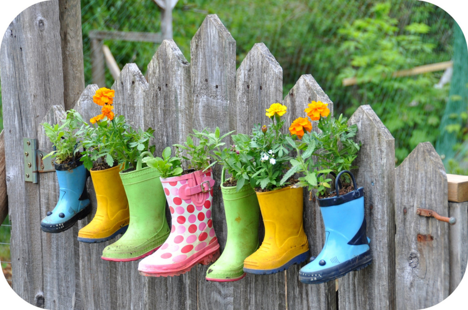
### depth from camera for the yellow rubber boot @ (280,232)
A rough figure will do.
Approx. 1.3 meters

### what length is the yellow rubber boot @ (280,232)
A rough figure will do.
Approx. 0.2 meters

### Determine the length of the pink polka dot boot @ (186,227). A rough figure will do.
Approx. 0.2 meters

### Could you work out the distance between the pink polka dot boot @ (186,227) and the yellow rubber boot @ (280,232)? A rough figure will do.
Approx. 0.2 meters

### Tell me the distance from the camera to the pink polka dot boot @ (186,227). A rough figure will do.
Approx. 1.4 meters

### Figure out the length of the green rubber boot @ (237,233). A rough figure will do.
Approx. 0.2 meters

